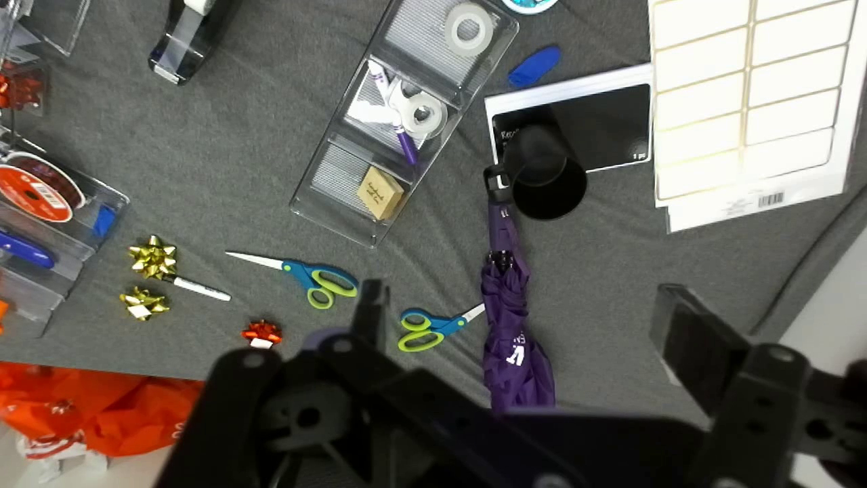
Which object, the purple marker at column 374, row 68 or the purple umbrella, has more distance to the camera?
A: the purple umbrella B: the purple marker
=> A: the purple umbrella
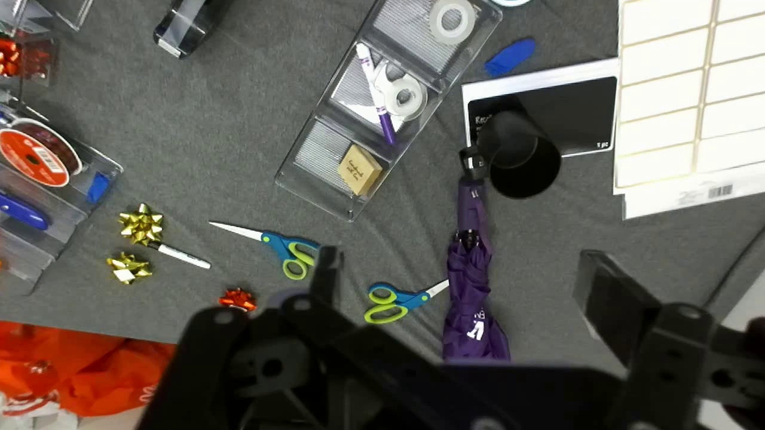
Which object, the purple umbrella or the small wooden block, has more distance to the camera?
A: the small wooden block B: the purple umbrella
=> B: the purple umbrella
